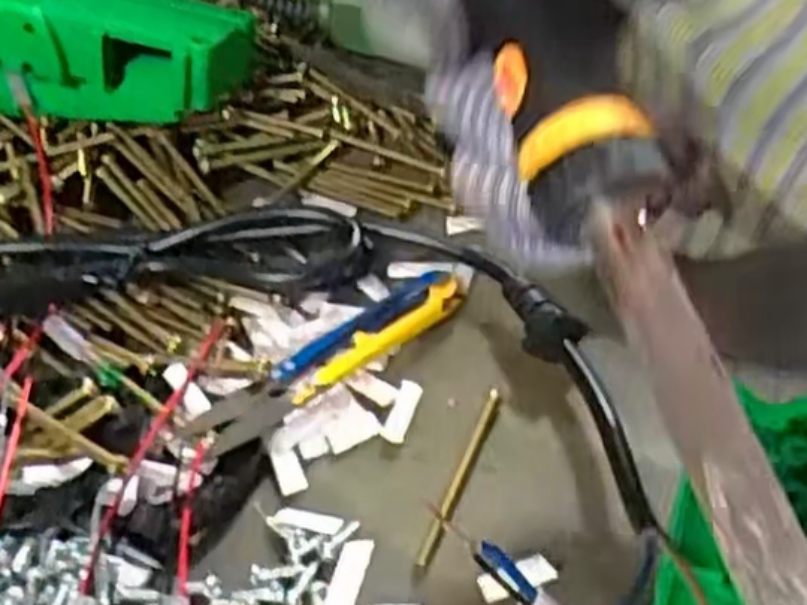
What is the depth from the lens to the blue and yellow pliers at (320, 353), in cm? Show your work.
Edges: (183, 444), (453, 273)
Real size across the view ≈ 9.9 cm
Size in the image = √((453 − 183)² + (444 − 273)²) = 320 px
Focal length ≈ 1010 px
Depth = focal length × real size / size in the image = 1010 × 9.9 / 320 = 31.2 cm
